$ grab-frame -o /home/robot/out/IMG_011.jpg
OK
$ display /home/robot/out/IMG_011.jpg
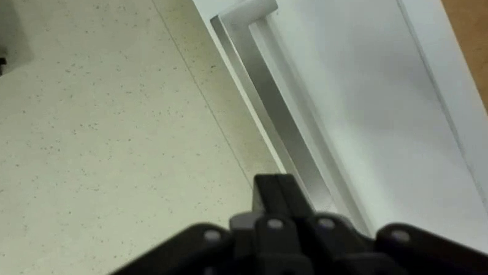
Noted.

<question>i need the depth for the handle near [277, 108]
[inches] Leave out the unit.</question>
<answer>9.5</answer>
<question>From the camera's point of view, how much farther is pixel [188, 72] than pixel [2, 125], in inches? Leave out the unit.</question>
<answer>6.5</answer>
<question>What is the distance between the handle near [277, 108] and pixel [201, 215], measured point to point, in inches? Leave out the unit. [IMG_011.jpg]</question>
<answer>32.2</answer>
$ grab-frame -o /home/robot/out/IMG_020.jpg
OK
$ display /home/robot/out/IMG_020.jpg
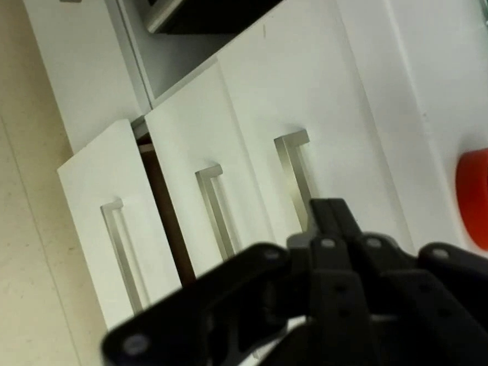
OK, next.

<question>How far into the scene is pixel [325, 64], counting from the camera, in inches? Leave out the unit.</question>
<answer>13.4</answer>
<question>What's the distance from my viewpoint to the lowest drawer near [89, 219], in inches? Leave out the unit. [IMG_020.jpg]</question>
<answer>31.8</answer>
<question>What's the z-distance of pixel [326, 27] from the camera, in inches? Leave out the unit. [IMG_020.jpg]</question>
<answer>13.0</answer>
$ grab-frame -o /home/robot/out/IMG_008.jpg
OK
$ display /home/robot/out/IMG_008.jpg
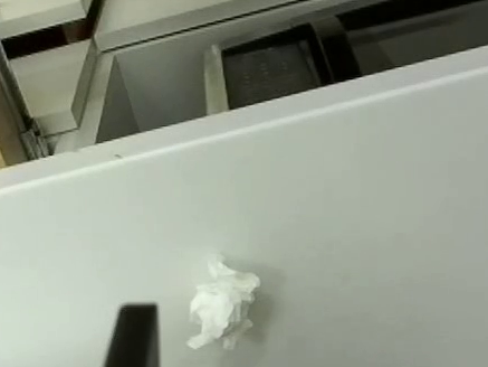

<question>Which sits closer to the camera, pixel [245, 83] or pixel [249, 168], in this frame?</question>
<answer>pixel [249, 168]</answer>
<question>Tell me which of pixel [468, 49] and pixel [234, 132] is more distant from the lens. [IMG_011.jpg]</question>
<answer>pixel [234, 132]</answer>
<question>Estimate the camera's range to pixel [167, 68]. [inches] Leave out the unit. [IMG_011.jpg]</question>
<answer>39.2</answer>
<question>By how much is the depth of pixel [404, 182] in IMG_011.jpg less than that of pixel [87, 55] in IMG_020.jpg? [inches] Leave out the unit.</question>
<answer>19.3</answer>
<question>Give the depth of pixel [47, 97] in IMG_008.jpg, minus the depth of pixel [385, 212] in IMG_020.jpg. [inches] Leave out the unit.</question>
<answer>18.2</answer>
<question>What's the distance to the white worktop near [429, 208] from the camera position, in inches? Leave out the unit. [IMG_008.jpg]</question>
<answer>22.7</answer>
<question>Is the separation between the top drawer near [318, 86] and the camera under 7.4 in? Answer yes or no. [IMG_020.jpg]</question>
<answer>no</answer>
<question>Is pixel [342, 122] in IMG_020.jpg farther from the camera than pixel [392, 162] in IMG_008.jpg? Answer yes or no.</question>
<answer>no</answer>
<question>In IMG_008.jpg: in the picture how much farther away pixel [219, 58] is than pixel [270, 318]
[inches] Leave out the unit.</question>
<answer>10.9</answer>
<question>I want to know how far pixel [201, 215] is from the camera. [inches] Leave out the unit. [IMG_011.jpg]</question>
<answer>40.4</answer>
